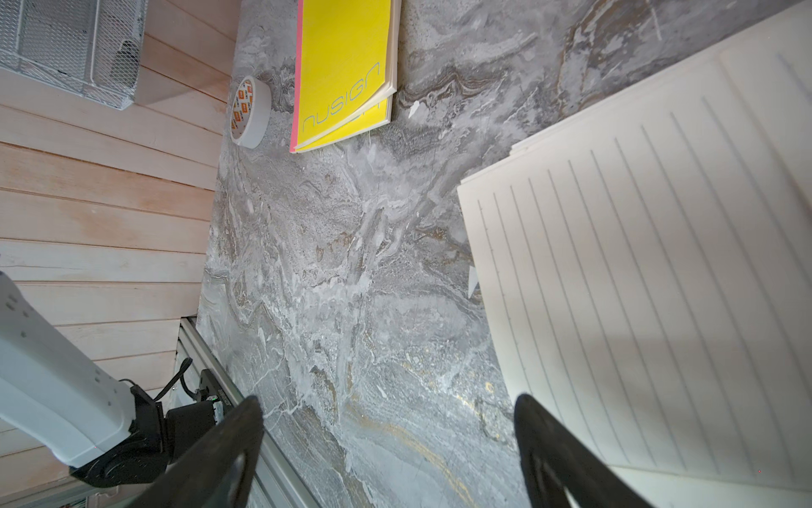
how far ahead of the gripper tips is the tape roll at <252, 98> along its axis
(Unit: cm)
38.5
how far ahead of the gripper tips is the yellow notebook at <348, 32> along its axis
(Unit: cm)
25.9
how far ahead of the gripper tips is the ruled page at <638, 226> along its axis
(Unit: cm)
4.3
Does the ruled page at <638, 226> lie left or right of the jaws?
right
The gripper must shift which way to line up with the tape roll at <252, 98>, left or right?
left
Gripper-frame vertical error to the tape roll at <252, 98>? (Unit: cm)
8.9 up
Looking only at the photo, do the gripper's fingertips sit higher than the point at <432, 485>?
yes
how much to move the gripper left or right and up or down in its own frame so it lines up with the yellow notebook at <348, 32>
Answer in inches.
1.6 to the left and 5.5 up
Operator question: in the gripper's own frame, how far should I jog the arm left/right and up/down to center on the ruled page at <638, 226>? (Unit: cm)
9.9 to the right and 4.5 up
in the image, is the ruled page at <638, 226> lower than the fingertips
no
